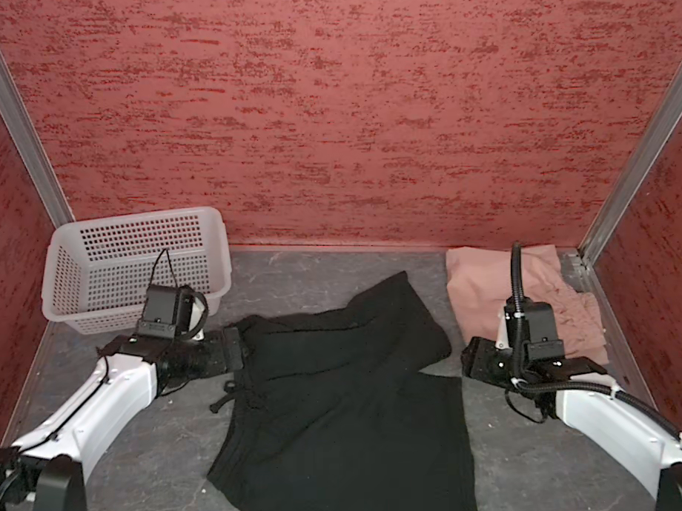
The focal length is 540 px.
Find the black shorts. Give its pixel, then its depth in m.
(345, 415), 0.952 m
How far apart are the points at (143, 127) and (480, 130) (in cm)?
64.4
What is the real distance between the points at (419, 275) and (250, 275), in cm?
37.8
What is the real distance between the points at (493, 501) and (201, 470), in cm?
48.5
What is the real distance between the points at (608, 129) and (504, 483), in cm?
69.5
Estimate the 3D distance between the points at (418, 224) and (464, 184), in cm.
13.8
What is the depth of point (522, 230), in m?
1.235
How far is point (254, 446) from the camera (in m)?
0.900
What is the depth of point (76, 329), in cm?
104.4
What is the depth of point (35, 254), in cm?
111.1
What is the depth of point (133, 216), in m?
1.171
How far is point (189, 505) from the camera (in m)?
0.869
